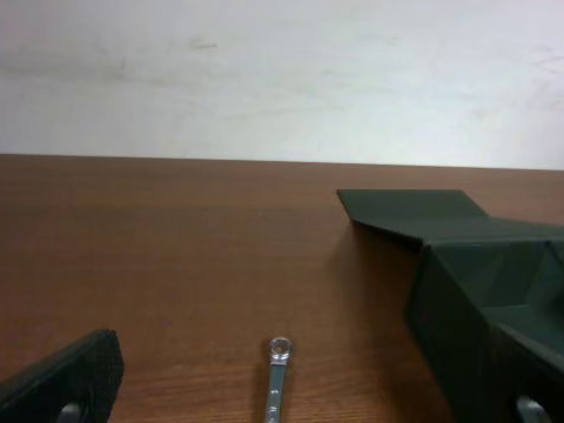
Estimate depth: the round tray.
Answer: Not visible
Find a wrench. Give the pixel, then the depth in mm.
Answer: (276, 378), 271 mm
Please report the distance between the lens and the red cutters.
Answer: Can't see any red cutters
